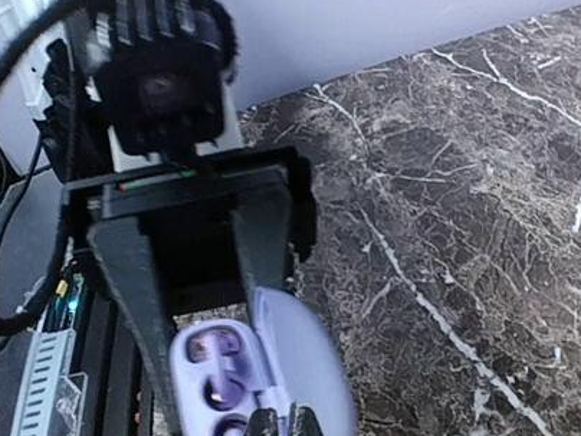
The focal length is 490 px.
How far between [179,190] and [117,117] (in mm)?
49

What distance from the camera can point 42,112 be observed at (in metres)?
0.37

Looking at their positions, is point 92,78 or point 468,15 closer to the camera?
point 92,78

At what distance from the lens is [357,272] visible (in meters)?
0.36

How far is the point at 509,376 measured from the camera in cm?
25.9

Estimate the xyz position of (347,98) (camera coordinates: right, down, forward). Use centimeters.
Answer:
(6.7, -13.8, 56.0)

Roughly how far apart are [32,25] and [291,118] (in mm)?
459

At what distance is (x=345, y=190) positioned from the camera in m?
0.43

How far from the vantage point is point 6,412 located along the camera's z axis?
13.20 inches

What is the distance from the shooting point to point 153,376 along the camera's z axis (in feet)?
0.47

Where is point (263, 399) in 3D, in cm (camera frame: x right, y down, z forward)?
(-0.7, 5.1, 13.3)

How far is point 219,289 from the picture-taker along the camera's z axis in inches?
8.24

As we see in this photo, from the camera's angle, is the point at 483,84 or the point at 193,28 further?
the point at 483,84

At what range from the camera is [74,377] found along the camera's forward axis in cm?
34.7

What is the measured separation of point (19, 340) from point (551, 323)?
1.413 feet

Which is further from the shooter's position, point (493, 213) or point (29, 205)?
point (29, 205)

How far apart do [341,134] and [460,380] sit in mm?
301

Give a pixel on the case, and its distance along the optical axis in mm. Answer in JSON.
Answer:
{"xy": [243, 386], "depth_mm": 136}
